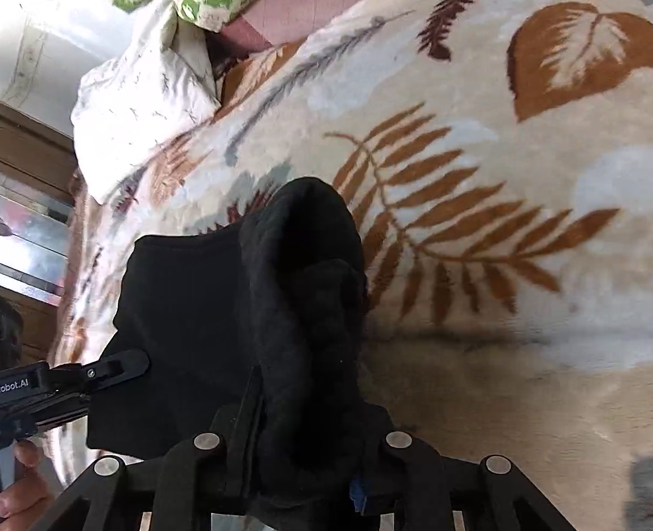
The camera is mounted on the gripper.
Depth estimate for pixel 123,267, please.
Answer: approx. 41.4 cm
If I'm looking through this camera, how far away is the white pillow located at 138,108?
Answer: approx. 40.8 cm
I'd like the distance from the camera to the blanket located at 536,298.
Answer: approx. 11.9 cm
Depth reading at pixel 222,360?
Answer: approx. 15.1 cm
